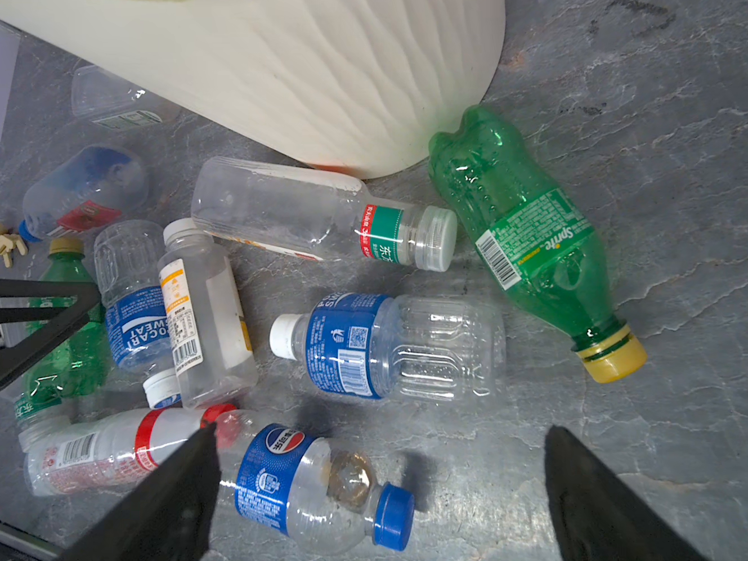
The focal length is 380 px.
Looking at a see-through print of this image from the printed side, is the blue-capped bottle @ [307, 483] to the right or left of the green bottle @ [524, 234]?
A) right
B) left
B)
From the camera's angle, does the blue-capped bottle @ [307, 483] head right if it's pushed at the green bottle @ [524, 234]?
A) no
B) yes
B)
